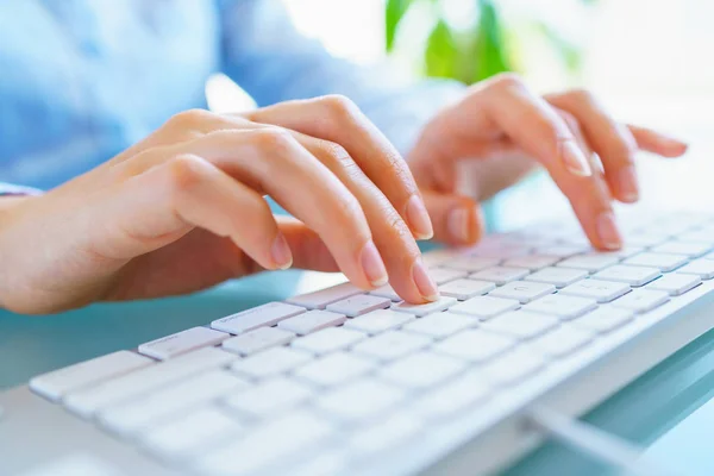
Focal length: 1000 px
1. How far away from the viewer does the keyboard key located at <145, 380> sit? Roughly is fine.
Approx. 19cm.
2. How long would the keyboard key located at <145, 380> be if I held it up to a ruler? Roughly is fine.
Approx. 3cm.
